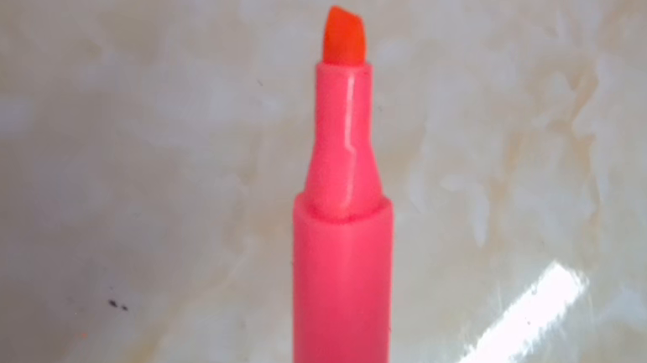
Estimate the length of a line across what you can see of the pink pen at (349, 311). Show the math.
Real size ≈ 1.4 cm
Edge pixels: (293, 310), (389, 312)
Size in the image = √((389 - 293)² + (312 - 310)²) = 96 px
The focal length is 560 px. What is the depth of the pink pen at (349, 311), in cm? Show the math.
Distance from the camera = focal length · real size / size in the image = 560 · 1.4 / 96 = 8.2 cm
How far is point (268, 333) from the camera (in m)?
0.190
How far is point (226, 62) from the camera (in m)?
0.200
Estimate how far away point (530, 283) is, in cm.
20.7
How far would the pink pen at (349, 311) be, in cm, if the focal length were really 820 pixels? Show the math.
Distance from the camera = focal length · real size / size in the image = 820 · 1.4 / 96 = 12.0 cm
